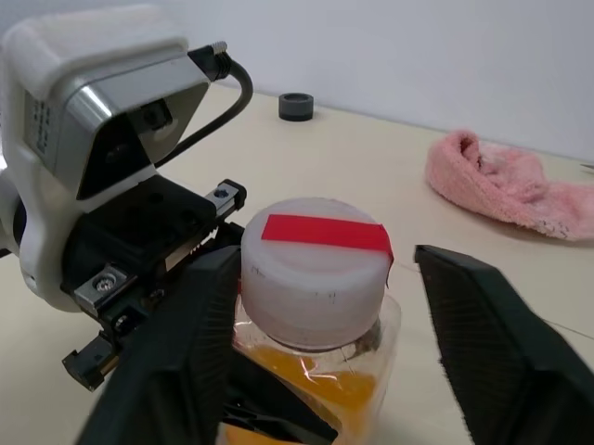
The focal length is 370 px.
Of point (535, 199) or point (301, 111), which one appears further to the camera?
point (301, 111)

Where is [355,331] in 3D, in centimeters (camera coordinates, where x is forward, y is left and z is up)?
(9.4, -1.6, -2.8)

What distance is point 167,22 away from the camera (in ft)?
0.34

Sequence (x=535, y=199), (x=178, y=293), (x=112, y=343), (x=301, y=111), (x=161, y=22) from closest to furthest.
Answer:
1. (x=178, y=293)
2. (x=161, y=22)
3. (x=112, y=343)
4. (x=535, y=199)
5. (x=301, y=111)

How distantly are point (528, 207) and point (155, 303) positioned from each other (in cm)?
35.8

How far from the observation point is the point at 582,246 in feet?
1.15

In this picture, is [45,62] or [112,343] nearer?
[45,62]

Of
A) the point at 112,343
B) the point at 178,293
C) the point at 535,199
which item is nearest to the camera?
the point at 178,293

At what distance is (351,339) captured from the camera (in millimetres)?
96

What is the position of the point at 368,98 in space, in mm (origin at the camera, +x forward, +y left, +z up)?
(633, -133, 214)

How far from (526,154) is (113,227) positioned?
0.45 metres

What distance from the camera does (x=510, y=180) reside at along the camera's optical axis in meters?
0.38

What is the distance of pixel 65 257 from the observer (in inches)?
5.15

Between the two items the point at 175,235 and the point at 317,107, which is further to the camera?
the point at 317,107

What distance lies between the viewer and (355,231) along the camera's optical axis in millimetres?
101

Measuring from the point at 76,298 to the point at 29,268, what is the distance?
0.03 metres

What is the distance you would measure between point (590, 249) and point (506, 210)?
0.298 feet

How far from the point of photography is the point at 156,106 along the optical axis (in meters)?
0.10

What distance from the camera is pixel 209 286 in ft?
0.24

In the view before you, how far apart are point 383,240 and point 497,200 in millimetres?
302

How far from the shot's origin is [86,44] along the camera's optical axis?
87mm

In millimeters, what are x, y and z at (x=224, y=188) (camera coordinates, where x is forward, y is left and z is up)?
(152, 28, 14)

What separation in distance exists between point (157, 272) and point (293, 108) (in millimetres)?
529
